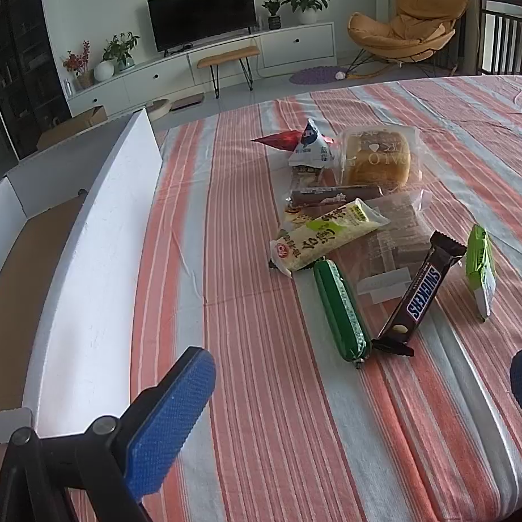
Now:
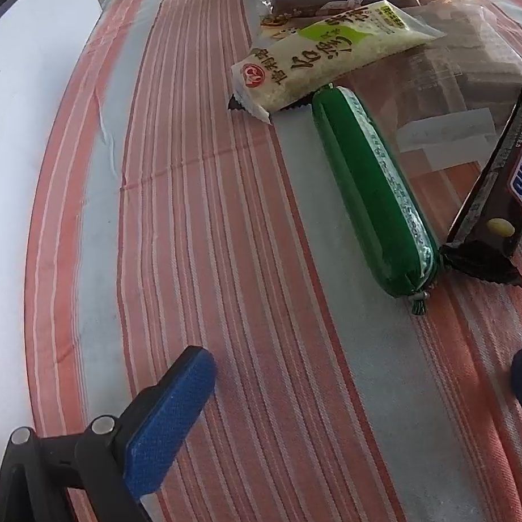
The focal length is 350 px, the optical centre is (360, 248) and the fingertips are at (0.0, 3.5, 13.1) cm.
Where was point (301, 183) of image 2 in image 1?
[307, 309]
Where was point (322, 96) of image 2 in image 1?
[318, 264]
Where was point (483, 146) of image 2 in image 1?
[403, 288]
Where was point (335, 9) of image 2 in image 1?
[329, 204]
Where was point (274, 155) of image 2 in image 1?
[293, 294]
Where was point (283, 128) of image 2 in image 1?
[298, 280]
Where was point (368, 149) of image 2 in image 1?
[338, 295]
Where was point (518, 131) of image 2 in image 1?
[417, 279]
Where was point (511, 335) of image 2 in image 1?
[410, 382]
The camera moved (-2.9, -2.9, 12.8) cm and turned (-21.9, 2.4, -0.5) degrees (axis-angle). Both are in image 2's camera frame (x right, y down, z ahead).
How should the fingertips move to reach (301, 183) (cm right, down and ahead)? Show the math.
In image 1: (307, 309)
Lens distortion: small
Without the rotation = (307, 309) rotated by (21.9, -2.4, 0.5) degrees = (291, 173)
Shift in x = 291 - 301 = -10 px
Pixels from centre = 291 - 360 = -69 px
Depth = (focal length * move right - pixels from centre * move ahead) / shift = (350 * (-2.9) - (-69) * 12.8) / (-10) = (-1015 - (-883.2)) / (-10) = -131.8 / (-10) = 13.2 cm
Right of the camera = (x - centre x) * depth / focal length = (301 - 360) * 13.2 / 350 = -2.2 cm
Down from the camera = (y - centre y) * depth / focal length = (183 - 248) * 13.2 / 350 = -2.5 cm
Offset = (right, down, depth) - fingertips = (-2.2, -2.5, 13.2) - (0.0, 3.5, 13.1) = (-2.2, -6.0, 0.1) cm
Is that point where the fingertips would close? no
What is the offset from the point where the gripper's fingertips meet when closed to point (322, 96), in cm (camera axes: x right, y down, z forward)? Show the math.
In image 1: (318, 264)
Lens distortion: too large to triangulate
Estimated depth ~ 13.3 cm
Right of the camera ~ -1.6 cm
Down from the camera ~ -6.2 cm
Offset = (right, down, depth) - fingertips = (-1.6, -6.2, 13.3) - (0.0, 3.5, 13.1) = (-1.6, -9.7, 0.2) cm
Is that point where the fingertips would close? no
